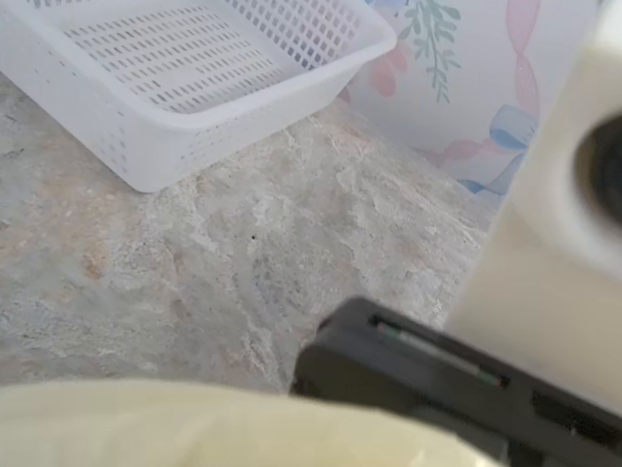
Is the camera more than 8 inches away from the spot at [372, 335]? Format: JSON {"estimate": false}
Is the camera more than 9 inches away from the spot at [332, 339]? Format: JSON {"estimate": false}
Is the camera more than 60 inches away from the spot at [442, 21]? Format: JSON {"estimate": false}
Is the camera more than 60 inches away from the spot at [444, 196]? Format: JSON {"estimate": false}
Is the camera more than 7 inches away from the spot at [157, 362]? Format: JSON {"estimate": true}
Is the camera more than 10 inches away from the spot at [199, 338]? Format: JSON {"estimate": true}
